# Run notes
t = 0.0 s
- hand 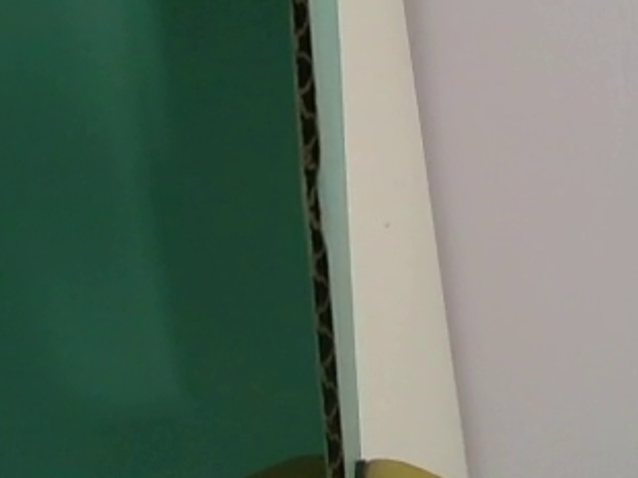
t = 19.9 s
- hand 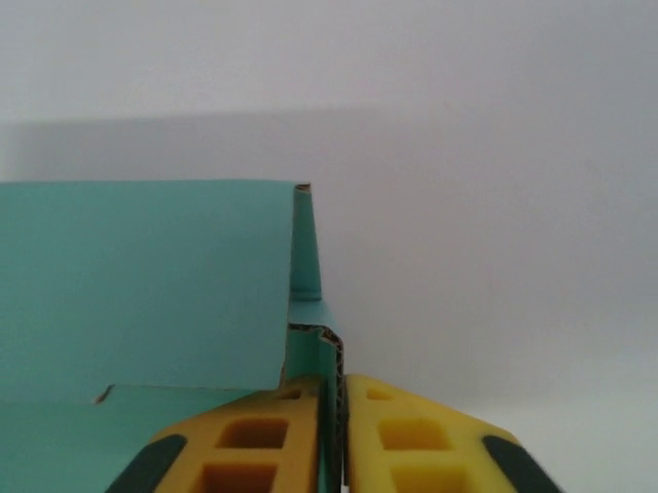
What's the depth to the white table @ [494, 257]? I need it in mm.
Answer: 129
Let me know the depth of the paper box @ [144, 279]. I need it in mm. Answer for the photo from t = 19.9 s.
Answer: 79
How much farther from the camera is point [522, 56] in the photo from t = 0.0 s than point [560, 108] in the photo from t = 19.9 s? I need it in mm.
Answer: 309
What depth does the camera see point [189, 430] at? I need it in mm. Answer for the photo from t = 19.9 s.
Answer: 67
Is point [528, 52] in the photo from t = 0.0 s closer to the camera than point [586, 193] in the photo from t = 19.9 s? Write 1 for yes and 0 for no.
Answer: 0
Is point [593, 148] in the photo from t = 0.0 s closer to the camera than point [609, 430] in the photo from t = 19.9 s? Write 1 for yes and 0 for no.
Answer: 0
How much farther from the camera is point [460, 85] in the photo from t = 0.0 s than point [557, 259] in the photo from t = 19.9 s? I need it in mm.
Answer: 337
